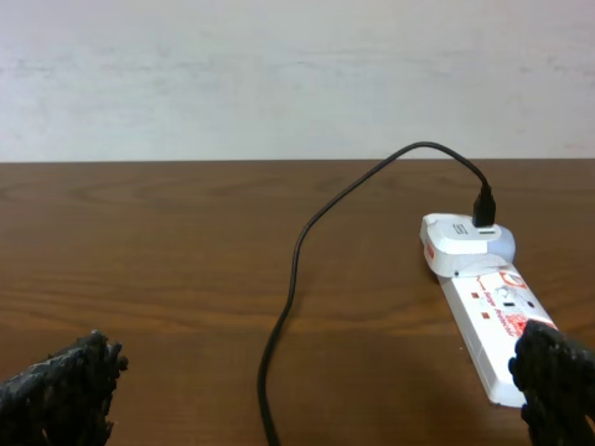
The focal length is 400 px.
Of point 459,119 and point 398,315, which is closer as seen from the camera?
point 398,315

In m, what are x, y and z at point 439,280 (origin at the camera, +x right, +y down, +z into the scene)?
(0.126, 0.051, 0.354)

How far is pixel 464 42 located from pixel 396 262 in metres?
0.333

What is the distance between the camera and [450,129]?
58.8 centimetres

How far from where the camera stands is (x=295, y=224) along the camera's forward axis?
0.455 metres

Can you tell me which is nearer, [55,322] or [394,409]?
[394,409]

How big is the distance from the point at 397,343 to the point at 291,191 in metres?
0.269

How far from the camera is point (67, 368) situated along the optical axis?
79 mm

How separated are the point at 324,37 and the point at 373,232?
10.84 inches

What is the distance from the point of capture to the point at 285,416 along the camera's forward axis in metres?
0.259

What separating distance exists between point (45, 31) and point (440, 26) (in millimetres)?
522

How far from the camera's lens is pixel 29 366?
0.990 ft

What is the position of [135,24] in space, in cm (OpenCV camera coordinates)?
(-21.1, -26.0, 52.4)

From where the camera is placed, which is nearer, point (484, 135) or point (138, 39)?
point (138, 39)

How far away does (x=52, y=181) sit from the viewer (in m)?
0.574

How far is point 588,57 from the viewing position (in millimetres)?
527

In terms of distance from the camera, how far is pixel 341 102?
22.52 inches

